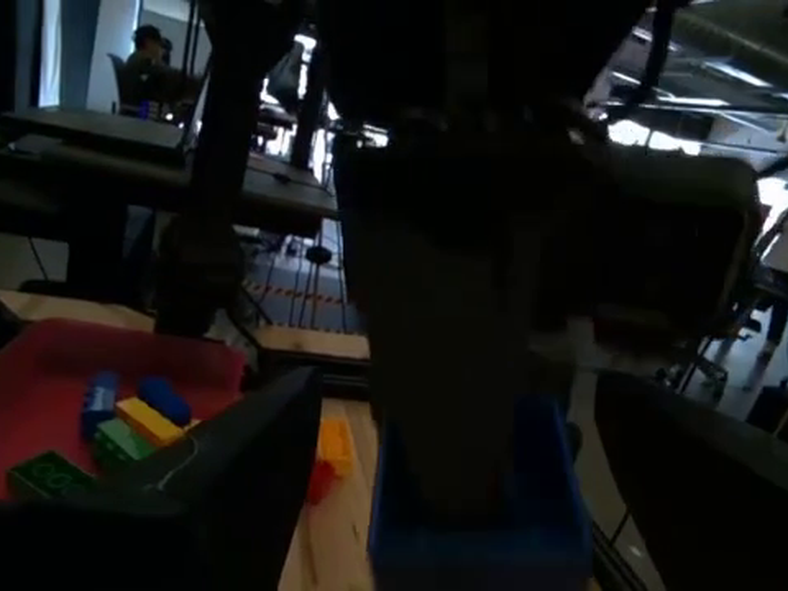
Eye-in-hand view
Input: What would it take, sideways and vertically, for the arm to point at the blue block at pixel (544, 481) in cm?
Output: Right 1.2 cm, down 0.7 cm
